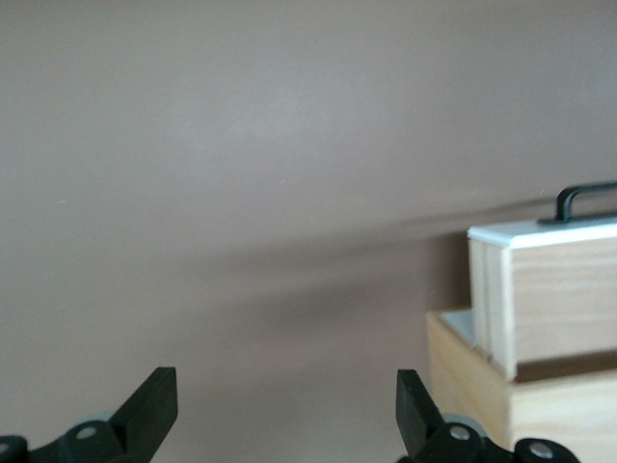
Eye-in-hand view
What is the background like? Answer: A plain greyish-beige surface
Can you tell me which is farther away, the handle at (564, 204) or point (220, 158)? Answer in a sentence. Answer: Between the handle at (564, 204) and point (220, 158), the object deeper in the scene is point (220, 158).
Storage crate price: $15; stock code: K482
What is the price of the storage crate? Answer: The storage crate costs $15.
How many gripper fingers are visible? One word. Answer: Two
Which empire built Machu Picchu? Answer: Machu Picchu was built by the Inca Empire.
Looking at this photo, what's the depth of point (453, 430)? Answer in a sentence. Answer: The camera sees point (453, 430) at a depth of 10.5 centimeters.
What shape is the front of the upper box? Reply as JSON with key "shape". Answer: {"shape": "rectangle"}
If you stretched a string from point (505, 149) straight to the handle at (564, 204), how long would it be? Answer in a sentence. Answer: The vector from point (505, 149) to the handle at (564, 204) has a length of 15.3 centimeters.
